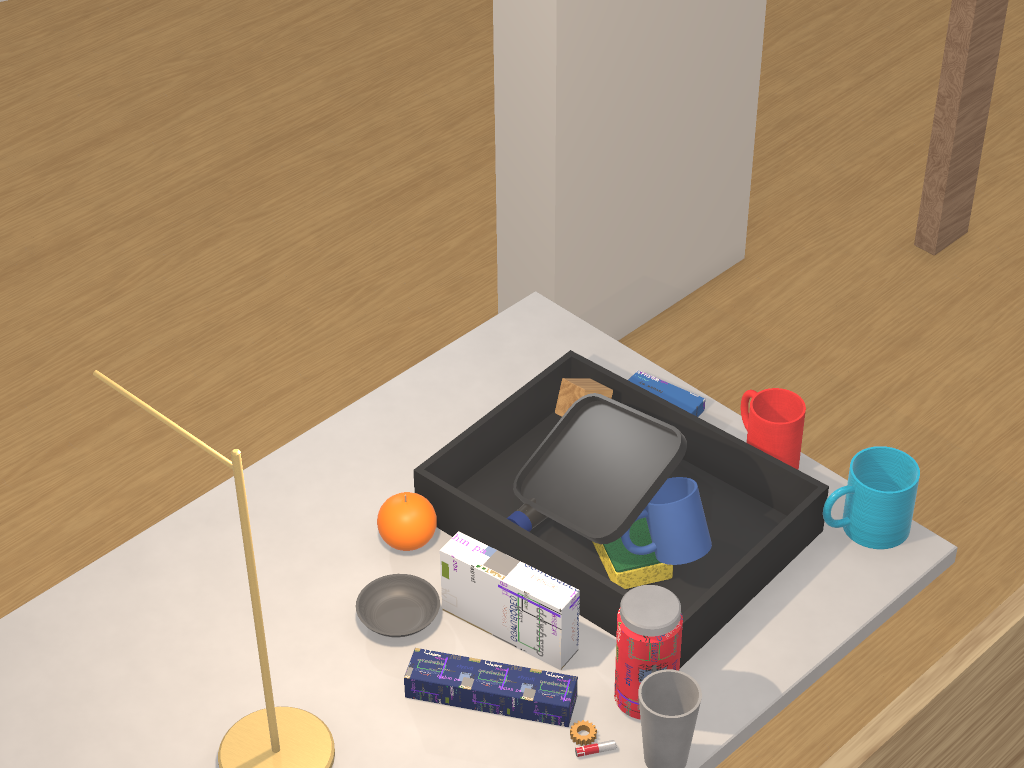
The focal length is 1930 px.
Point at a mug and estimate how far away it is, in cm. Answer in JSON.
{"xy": [877, 498], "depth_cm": 228.4}
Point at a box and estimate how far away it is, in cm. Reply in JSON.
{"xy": [510, 600], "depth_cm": 217.4}
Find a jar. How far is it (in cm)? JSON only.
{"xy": [645, 641], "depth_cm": 204.8}
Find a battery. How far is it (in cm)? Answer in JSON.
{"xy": [595, 748], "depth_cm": 209.5}
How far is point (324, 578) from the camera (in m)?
2.306
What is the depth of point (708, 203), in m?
4.049
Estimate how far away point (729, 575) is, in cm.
220.1
